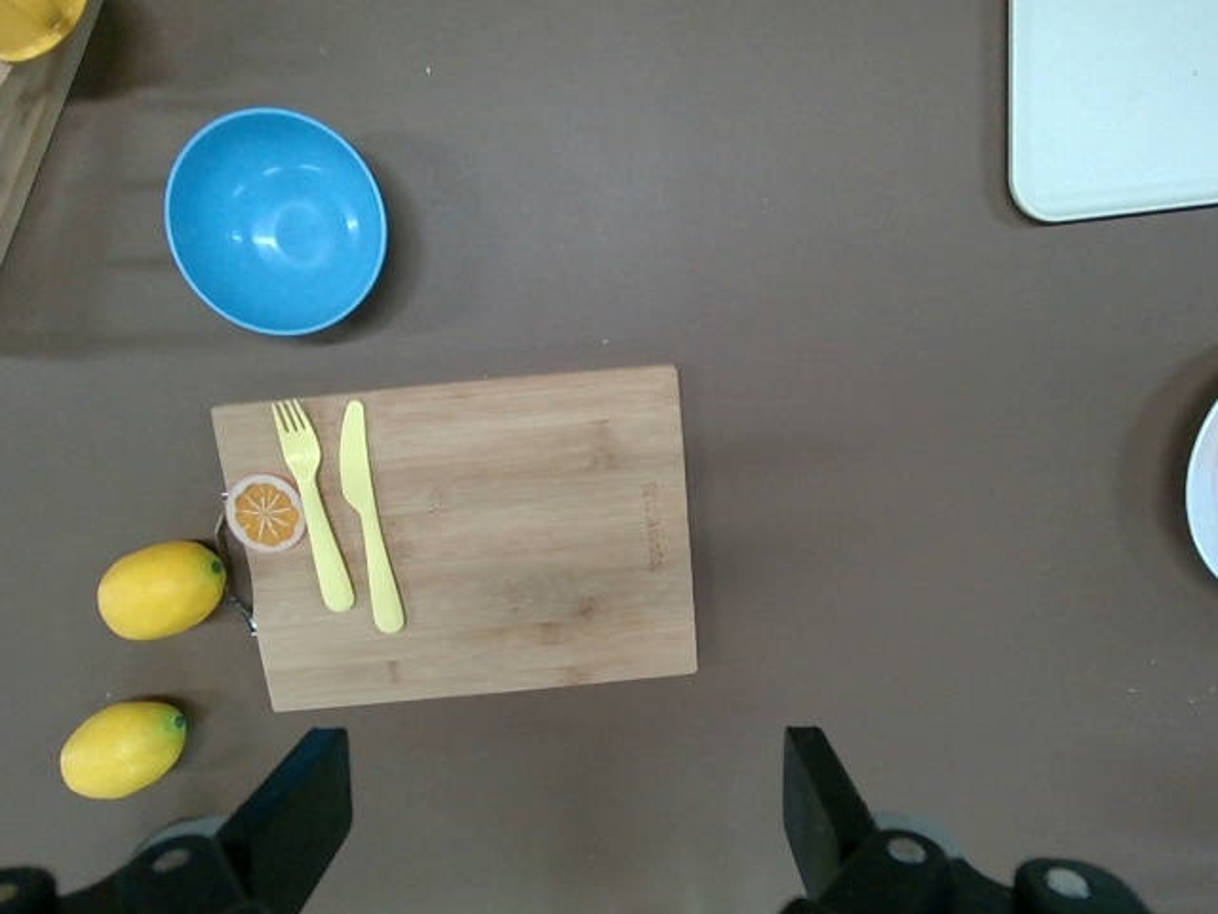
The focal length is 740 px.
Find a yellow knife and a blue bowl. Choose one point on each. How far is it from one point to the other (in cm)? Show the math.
Yellow knife: pixel (353, 446), depth ≈ 52.2 cm
Blue bowl: pixel (276, 233), depth ≈ 49.6 cm
Gap across the image ≈ 15.0 cm
Depth gap = 52.2 - 49.6 = 2.6 cm
Distance = sqrt(gap across the image^2 + depth gap^2) = sqrt(15.0^2 + 2.6^2) = 15.2 cm
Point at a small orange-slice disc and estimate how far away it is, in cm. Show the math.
Position in the image: (263, 513)
Edges: (225, 513), (301, 513)
Apparent span = 301 - 225 = 76 px
Real span ≈ 5.5 cm
Depth = focal length * real span / apparent span = 740 * 5.5 / 76 = 53.6 cm
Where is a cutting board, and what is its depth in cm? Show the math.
Position in the image: (530, 494)
Edges: (248, 557), (686, 519)
Apparent span = sqrt((686 - 248)^2 + (557 - 519)^2) = 440 px
Real span ≈ 32.3 cm
Depth = focal length * real span / apparent span = 740 * 32.3 / 440 = 54.3 cm
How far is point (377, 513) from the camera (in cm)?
53.4
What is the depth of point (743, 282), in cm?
52.5
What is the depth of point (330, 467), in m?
0.525
